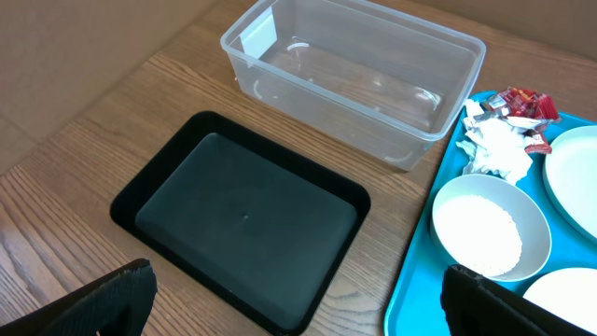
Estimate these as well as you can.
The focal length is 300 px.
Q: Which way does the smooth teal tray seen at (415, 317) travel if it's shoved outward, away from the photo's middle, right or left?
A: right
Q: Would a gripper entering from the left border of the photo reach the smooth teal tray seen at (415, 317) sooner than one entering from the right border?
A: no
